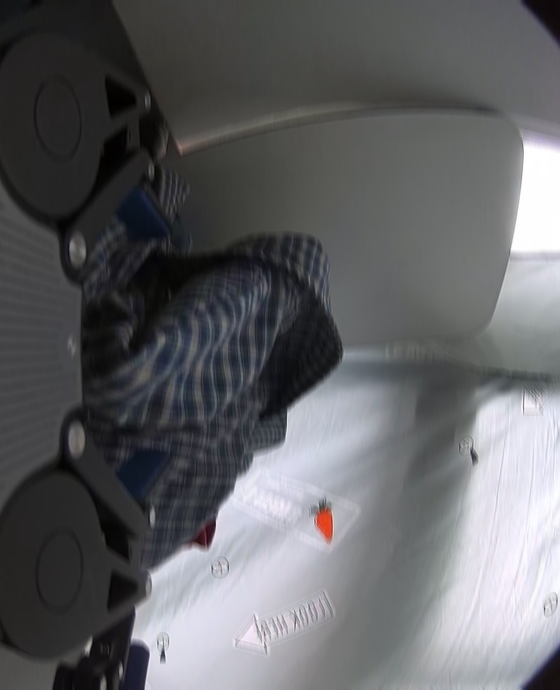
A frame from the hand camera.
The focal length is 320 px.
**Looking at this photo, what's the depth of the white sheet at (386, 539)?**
Around 0.355 m

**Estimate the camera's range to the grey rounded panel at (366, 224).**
Around 0.378 m

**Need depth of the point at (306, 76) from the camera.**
Around 0.260 m

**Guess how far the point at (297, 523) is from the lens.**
Around 0.420 m

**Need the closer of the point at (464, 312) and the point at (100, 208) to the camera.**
The point at (100, 208)

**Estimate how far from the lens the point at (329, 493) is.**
Around 0.433 m

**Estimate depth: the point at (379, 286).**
Around 0.448 m

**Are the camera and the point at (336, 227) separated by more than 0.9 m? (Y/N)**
N

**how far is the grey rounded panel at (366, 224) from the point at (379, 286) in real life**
Around 0.108 m

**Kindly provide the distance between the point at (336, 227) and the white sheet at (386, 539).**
Around 0.435 m

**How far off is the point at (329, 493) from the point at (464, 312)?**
Around 0.355 m

